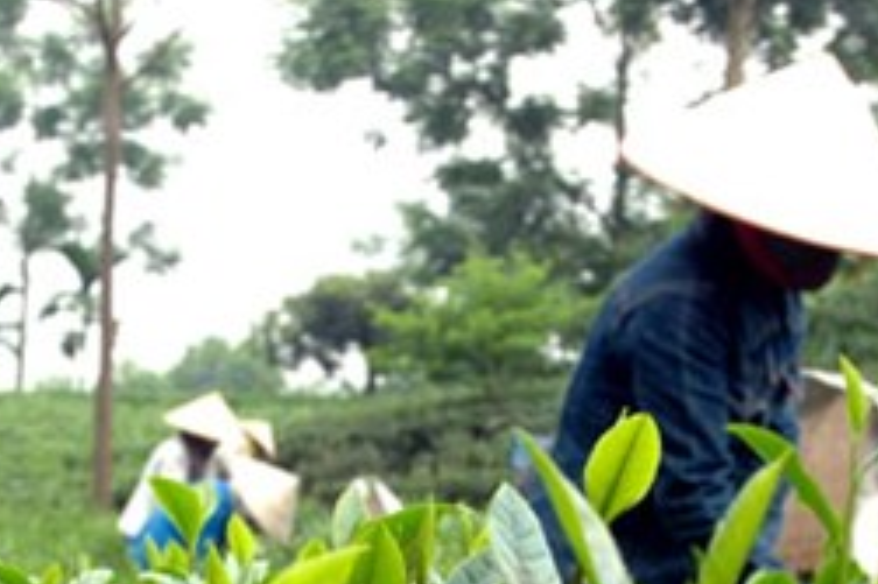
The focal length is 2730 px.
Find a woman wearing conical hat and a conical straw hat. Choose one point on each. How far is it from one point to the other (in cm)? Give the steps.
Woman wearing conical hat: at (732, 302), depth ≈ 388.1 cm
Conical straw hat: at (792, 162), depth ≈ 389.3 cm
Difference across the image ≈ 21.8 cm
Depth difference = 389.3 - 388.1 = 1.2 cm
Straight-line distance = sqrt(difference across the image^2 + depth difference^2) = sqrt(21.8^2 + 1.2^2) = 21.8 cm
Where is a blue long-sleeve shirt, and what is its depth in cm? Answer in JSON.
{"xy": [690, 393], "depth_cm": 381.0}
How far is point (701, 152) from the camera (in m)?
3.913
